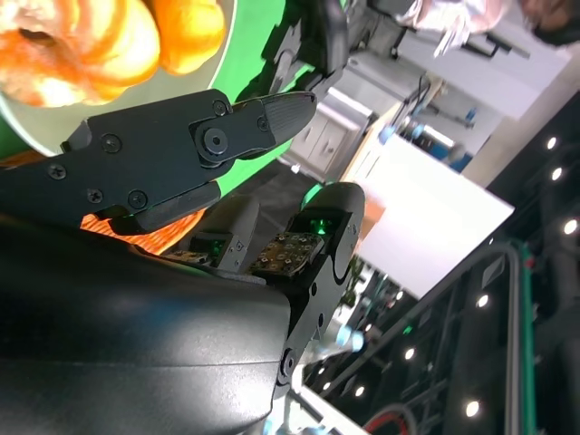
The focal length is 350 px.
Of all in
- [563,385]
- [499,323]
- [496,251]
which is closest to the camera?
[563,385]

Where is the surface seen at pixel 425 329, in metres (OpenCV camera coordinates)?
(2.077, 1.778, 5.527)

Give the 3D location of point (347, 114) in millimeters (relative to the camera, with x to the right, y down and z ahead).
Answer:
(351, -663, 2293)

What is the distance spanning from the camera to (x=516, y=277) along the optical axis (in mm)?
4056

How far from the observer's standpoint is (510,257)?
4376 millimetres

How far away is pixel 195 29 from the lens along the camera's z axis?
0.772 feet

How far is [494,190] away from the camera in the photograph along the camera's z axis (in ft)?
19.190

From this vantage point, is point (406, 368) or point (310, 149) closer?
point (310, 149)

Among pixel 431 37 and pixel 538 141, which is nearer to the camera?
pixel 431 37

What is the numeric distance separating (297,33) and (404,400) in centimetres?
553.3

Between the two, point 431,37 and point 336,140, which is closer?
point 336,140

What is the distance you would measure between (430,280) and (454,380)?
80.31 inches

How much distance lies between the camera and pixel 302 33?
370 mm

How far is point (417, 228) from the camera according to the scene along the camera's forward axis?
273.3 cm

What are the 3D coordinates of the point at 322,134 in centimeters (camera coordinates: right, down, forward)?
(19.1, -54.9, 236.3)

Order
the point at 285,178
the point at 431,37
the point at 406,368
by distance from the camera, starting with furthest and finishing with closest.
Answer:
the point at 406,368 → the point at 431,37 → the point at 285,178

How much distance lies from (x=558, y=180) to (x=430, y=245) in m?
3.353

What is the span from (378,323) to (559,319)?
124.36 inches

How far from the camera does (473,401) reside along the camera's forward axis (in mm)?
3720

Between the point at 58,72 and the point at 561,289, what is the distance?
4506 millimetres

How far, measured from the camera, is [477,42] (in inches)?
102.35

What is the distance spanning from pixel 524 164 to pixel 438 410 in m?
3.896

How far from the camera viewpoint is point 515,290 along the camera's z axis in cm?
393.4
